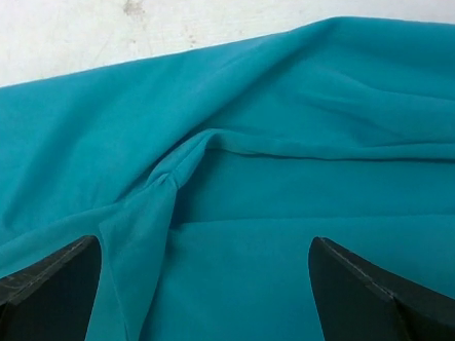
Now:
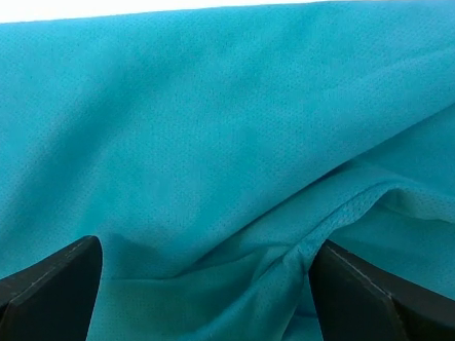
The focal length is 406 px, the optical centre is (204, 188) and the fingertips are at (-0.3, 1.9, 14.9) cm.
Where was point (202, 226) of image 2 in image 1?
[127, 172]
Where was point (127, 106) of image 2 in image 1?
[89, 115]
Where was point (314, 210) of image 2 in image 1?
[180, 152]
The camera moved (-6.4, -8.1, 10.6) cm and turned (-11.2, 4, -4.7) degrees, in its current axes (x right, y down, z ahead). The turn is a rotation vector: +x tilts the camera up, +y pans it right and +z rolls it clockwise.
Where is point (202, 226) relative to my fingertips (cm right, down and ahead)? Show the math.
Same point in image 1: (127, 172)
Lens distortion: small
With the camera's turn undone = (127, 172) rotated by (11.2, -4, 4.7) degrees = (99, 82)
Parallax in y = 82 - 226 = -144 px
Pixels from centre = 82 - 188 = -106 px
Depth = (focal length · move down - pixels from centre · move ahead) / parallax = (406 · (-8.1) - (-106) · 10.6) / (-144) = (-3288.6 - (-1123.6)) / (-144) = -2165 / (-144) = 15.0 cm
Right of the camera = (x - centre x) · depth / focal length = (202 - 204) · 15.0 / 406 = -0.1 cm
Down from the camera = (y - centre y) · depth / focal length = (226 - 188) · 15.0 / 406 = 1.4 cm
From the fingertips = (right, down, depth) - fingertips = (-0.1, 1.4, 15.0) - (-0.3, 1.9, 14.9) = (0.2, -0.5, 0.1) cm
Between the fingers? yes
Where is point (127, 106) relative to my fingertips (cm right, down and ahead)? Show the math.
Same point in image 1: (89, 115)
Lens distortion: small
With the camera's turn undone = (89, 115) rotated by (11.2, -4, 4.7) degrees = (60, 15)
Parallax in y = 15 - 106 = -91 px
Pixels from centre = 15 - 188 = -173 px
Depth = (focal length · move down - pixels from centre · move ahead) / parallax = (406 · (-8.1) - (-173) · 10.6) / (-91) = (-3288.6 - (-1833.8)) / (-91) = -1454.8 / (-91) = 16.0 cm
Right of the camera = (x - centre x) · depth / focal length = (127 - 204) · 16.0 / 406 = -3.0 cm
Down from the camera = (y - centre y) · depth / focal length = (106 - 188) · 16.0 / 406 = -3.2 cm
From the fingertips = (right, down, depth) - fingertips = (-3.0, -3.2, 16.0) - (-0.3, 1.9, 14.9) = (-2.7, -5.1, 1.1) cm
Between the fingers? no
